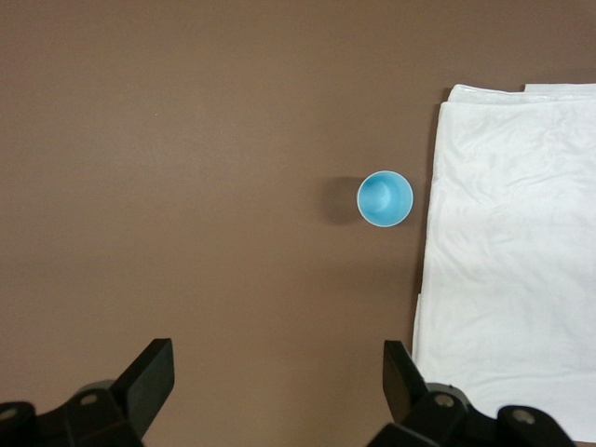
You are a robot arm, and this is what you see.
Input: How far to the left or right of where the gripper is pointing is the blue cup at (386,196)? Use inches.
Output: 6 right
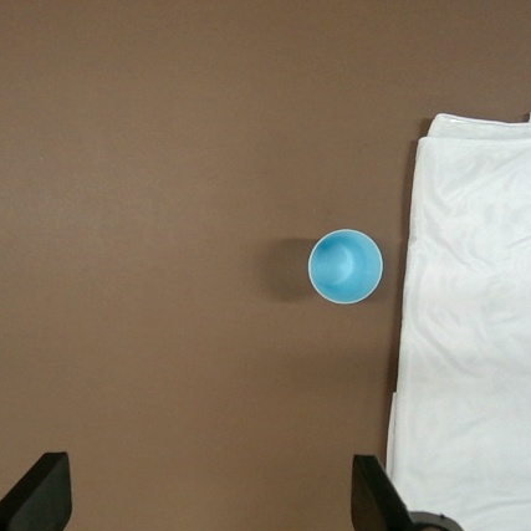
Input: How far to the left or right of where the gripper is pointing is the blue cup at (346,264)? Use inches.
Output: 5 right
